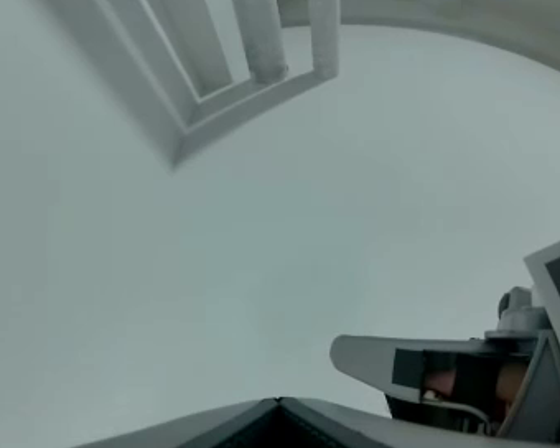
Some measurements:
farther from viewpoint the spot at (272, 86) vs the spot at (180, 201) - the spot at (272, 86)
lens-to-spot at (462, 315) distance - 46 cm
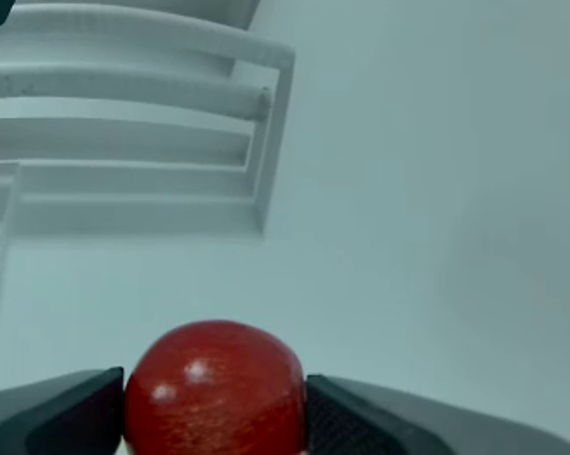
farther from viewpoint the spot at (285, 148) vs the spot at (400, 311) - the spot at (285, 148)
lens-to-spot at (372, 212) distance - 63 cm
